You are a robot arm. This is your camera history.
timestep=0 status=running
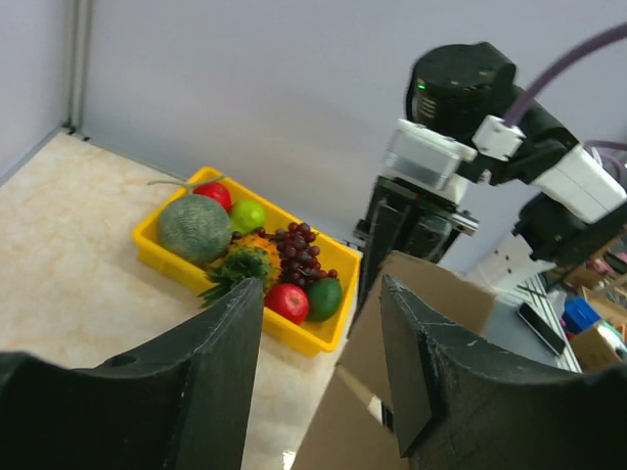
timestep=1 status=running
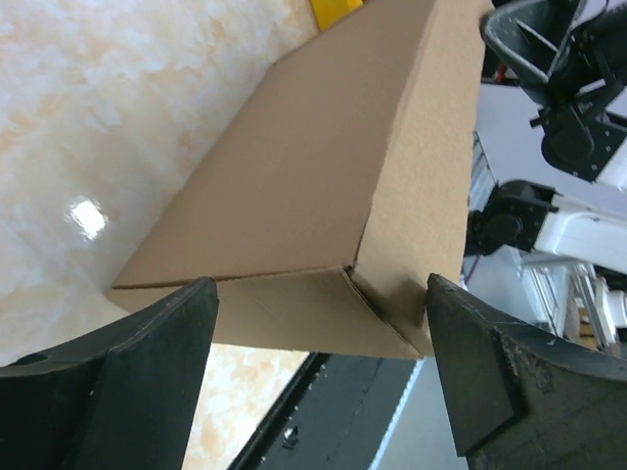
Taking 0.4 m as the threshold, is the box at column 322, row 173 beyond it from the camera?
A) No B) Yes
A
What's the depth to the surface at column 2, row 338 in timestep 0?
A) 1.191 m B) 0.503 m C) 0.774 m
B
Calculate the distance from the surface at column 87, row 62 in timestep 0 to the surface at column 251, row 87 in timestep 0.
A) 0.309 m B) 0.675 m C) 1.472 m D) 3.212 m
A
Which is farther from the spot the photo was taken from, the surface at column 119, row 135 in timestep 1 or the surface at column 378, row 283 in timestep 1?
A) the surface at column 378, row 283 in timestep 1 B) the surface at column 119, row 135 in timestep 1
B
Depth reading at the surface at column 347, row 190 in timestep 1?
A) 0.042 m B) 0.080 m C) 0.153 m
C
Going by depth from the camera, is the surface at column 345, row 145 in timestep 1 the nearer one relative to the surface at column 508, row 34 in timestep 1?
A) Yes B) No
A
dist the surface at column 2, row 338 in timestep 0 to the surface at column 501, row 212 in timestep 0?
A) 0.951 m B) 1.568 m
A
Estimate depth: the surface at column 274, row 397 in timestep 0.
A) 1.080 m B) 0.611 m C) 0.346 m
B
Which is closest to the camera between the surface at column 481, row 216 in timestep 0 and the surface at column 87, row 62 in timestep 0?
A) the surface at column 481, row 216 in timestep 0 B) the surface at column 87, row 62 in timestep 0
B
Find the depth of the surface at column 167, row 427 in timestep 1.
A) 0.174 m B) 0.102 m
B
